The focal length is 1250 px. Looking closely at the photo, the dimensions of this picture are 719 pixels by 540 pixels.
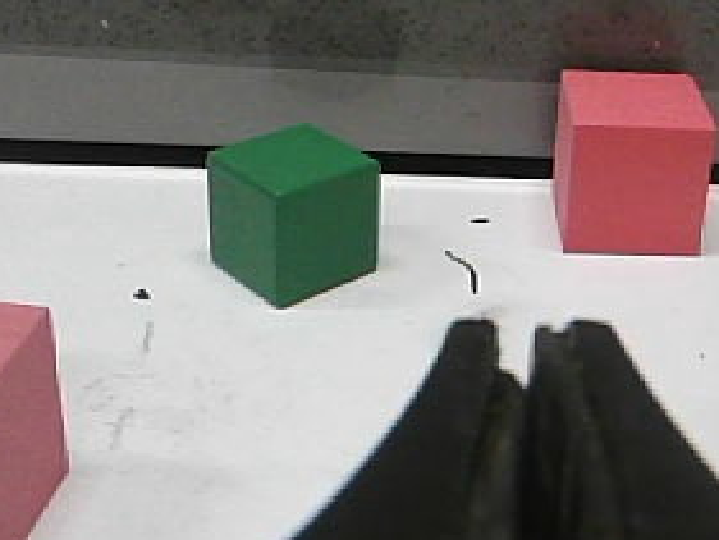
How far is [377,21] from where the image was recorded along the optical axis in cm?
55.4

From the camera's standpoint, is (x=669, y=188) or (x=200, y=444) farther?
(x=669, y=188)

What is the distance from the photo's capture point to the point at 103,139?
0.600m

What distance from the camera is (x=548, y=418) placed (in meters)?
0.110

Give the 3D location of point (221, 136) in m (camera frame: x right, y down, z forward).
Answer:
(-0.064, -0.062, 0.596)

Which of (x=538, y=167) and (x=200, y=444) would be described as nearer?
(x=200, y=444)

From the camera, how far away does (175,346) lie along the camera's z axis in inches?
18.41

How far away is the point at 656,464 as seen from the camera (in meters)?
0.092

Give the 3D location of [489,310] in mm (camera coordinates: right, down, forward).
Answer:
(50, 16, 487)

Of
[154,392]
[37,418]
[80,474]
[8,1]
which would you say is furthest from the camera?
[8,1]

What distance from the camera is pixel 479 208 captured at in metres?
0.557

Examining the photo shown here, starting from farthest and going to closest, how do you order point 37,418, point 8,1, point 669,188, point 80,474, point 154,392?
point 8,1 → point 669,188 → point 154,392 → point 80,474 → point 37,418

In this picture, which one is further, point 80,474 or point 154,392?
point 154,392

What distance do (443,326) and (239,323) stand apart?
7.5cm

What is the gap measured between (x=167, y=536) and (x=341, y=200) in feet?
0.493

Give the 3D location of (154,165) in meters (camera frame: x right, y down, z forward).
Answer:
(-0.093, -0.049, 0.598)

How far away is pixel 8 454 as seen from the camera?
36.6 centimetres

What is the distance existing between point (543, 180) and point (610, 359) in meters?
0.479

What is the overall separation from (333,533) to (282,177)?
1.300ft

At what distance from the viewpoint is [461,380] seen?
109mm

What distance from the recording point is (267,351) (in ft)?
1.521

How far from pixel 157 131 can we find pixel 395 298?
164 millimetres

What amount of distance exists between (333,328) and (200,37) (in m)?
0.165
